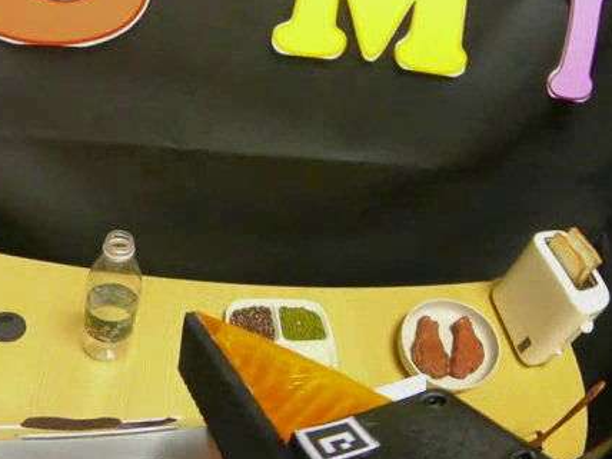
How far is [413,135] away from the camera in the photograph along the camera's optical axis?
71.4cm

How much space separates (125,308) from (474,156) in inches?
25.45

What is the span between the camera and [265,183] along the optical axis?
667 mm

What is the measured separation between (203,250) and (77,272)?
8.16 inches

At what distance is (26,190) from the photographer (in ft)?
1.772

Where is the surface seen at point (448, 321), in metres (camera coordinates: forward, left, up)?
(0.678, -0.235, -0.163)

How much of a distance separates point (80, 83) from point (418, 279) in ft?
2.512

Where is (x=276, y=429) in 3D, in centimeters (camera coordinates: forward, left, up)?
(10.1, 0.1, -5.4)

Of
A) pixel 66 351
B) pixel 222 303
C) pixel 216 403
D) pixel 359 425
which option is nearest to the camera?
pixel 359 425

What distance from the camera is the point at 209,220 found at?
2.220ft

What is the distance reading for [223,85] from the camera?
0.562 meters

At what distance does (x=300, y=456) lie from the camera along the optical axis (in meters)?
0.087

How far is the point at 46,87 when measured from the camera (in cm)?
47.5

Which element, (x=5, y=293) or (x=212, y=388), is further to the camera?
(x=5, y=293)

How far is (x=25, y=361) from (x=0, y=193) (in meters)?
0.281

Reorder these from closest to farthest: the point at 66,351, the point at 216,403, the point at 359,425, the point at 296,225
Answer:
the point at 359,425 < the point at 216,403 < the point at 66,351 < the point at 296,225

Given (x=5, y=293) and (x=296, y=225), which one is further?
(x=296, y=225)

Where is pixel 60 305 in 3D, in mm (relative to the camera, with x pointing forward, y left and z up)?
(510, 295, -120)

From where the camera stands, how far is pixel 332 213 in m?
0.750

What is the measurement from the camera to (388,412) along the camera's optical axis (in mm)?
101

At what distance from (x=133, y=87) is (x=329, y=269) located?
19.68 inches

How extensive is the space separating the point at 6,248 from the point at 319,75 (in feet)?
1.827

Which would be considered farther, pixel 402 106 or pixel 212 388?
pixel 402 106
